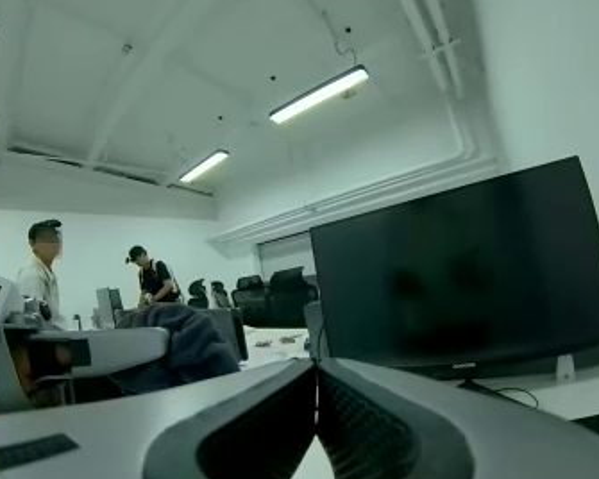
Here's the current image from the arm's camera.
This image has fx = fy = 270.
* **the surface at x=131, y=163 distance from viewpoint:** 432 cm
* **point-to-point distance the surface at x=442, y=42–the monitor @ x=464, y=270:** 243 cm
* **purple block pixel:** purple block not found
